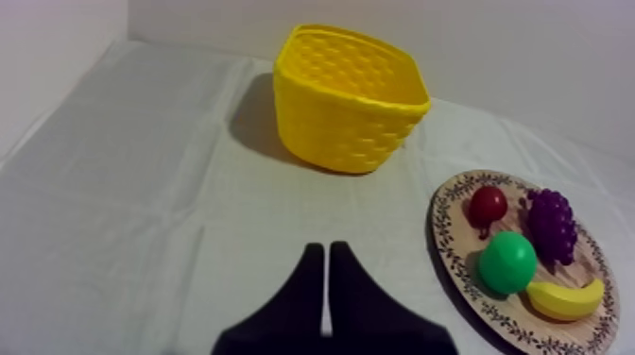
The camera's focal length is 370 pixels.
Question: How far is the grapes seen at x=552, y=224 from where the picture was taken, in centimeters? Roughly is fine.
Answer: Depth: 41 cm.

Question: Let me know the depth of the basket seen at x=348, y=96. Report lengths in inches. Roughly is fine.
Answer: Around 15 in.

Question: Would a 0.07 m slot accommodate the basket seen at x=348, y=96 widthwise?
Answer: no

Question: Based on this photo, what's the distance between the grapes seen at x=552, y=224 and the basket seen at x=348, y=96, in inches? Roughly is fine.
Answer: I'd say 12 in.

